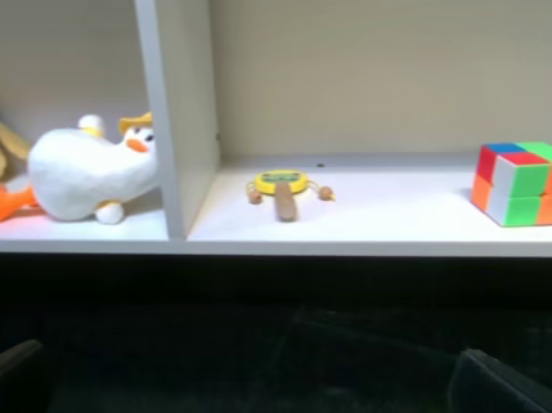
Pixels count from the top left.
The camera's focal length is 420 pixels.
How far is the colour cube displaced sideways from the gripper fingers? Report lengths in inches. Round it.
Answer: Right by 7 inches
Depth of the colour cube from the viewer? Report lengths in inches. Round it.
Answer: Approximately 12 inches
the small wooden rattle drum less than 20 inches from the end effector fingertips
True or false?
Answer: True
